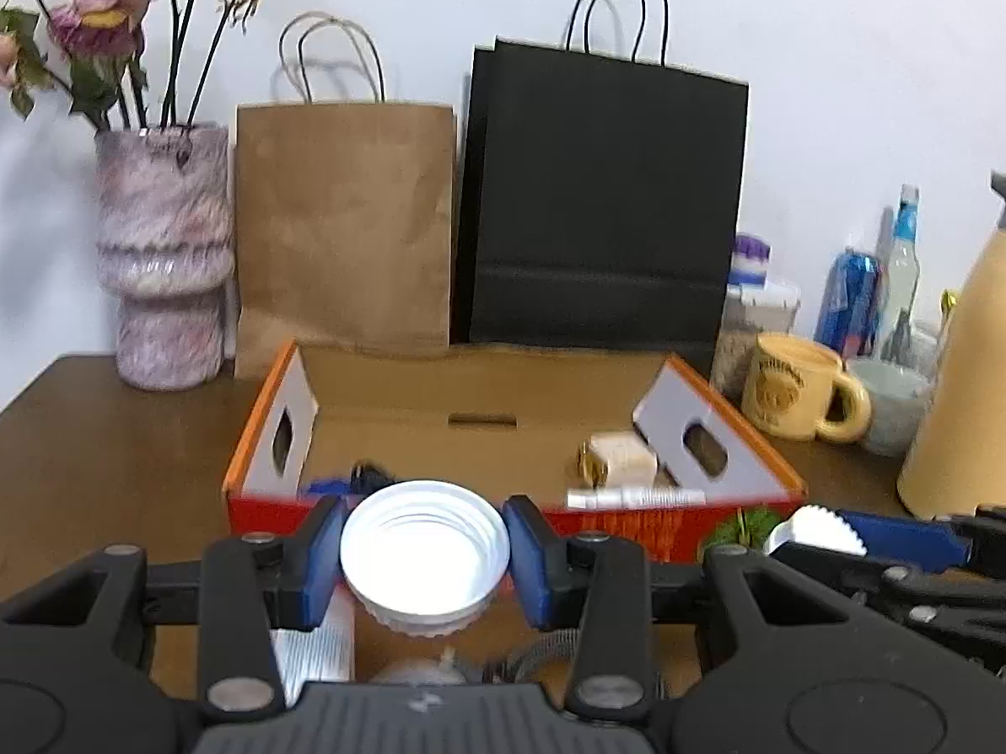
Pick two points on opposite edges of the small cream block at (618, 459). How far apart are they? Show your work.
Actual size ≈ 5.9 cm
Edge pixels: (577, 461), (657, 458)
Size in the image = sqrt((657 - 577)^2 + (461 - 458)^2) = 80 px
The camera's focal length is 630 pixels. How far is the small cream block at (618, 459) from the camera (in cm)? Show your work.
Depth = focal length * actual size / size in the image = 630 * 5.9 / 80 = 46.5 cm
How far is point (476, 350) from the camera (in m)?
0.514
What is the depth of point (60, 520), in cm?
35.9
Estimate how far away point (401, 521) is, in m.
0.136
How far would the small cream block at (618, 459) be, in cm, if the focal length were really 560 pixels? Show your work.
Depth = focal length * actual size / size in the image = 560 * 5.9 / 80 = 41.3 cm
